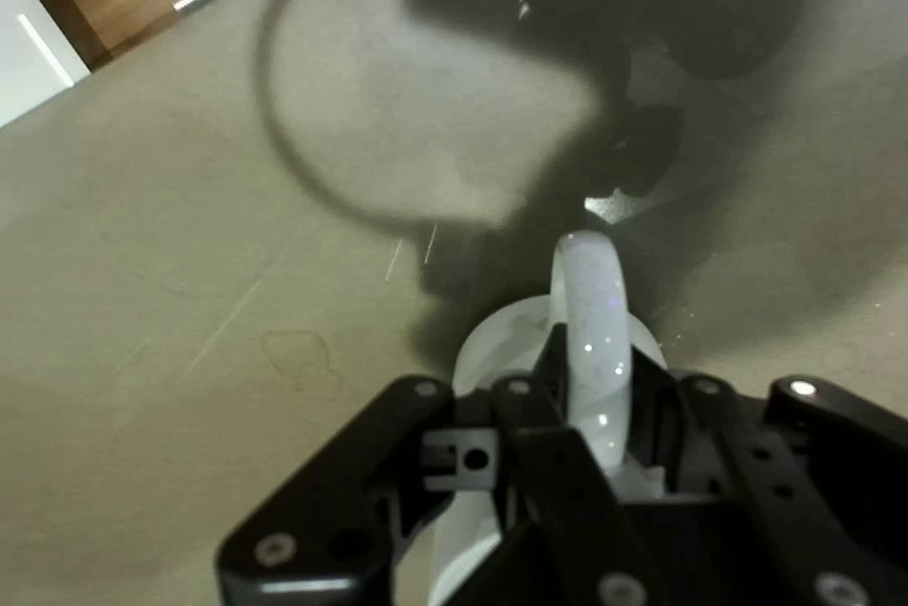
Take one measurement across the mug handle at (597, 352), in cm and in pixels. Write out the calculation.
Actual size ≈ 1.5 cm
Endpoints: (566, 356), (630, 348)
Size in pixels = √((630 − 566)² + (356 − 348)²) = 64 px
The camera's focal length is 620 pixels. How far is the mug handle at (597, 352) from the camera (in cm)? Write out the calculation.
Distance from the camera = focal length × actual size ÷ size in pixels = 620 × 1.5 ÷ 64 = 14.5 cm
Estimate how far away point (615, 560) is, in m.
0.073
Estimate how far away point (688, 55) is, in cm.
18.6
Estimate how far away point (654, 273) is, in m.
0.221
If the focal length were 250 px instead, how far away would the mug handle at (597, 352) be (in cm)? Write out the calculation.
Distance from the camera = focal length × actual size ÷ size in pixels = 250 × 1.5 ÷ 64 = 5.9 cm
